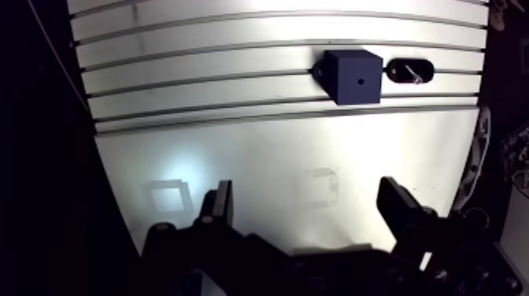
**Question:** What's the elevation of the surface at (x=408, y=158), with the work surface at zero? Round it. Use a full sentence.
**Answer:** Relative to the work surface, the height of the surface at (x=408, y=158) is 0 cm.

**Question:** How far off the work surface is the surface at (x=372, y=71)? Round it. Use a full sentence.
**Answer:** The surface at (x=372, y=71) is 7 cm above the work surface.

